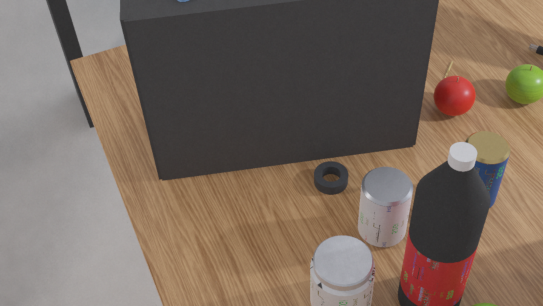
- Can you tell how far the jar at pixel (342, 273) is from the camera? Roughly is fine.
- Its depth is about 93 centimetres.
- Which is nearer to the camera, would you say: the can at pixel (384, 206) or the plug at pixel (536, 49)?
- Looks like the can.
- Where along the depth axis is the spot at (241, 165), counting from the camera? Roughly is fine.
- Its depth is about 118 centimetres.
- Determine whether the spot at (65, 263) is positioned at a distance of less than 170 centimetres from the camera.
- No
